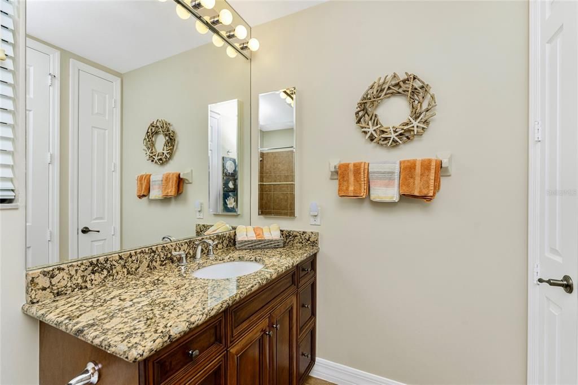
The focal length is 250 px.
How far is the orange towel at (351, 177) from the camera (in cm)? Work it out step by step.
Edge pixels: (353, 161), (353, 197)
Physical size ≈ 23.7 cm
Apparent size = 197 - 161 = 36 px
Depth = focal length × physical size / apparent size = 250 × 23.7 / 36 = 164.6 cm
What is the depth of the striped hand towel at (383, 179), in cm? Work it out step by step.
Edge pixels: (384, 161), (384, 202)
Physical size ≈ 25.8 cm
Apparent size = 202 - 161 = 41 px
Depth = focal length × physical size / apparent size = 250 × 25.8 / 41 = 157.3 cm
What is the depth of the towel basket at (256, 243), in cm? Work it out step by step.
Edge pixels: (235, 245), (283, 243)
Physical size ≈ 35.7 cm
Apparent size = √((283 - 235)² + (245 - 243)²) = 48 px
Depth = focal length × physical size / apparent size = 250 × 35.7 / 48 = 185.9 cm
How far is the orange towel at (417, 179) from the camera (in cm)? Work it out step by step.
Edge pixels: (399, 178), (440, 178)
Physical size ≈ 24.5 cm
Apparent size = 440 - 399 = 41 px
Depth = focal length × physical size / apparent size = 250 × 24.5 / 41 = 149.4 cm
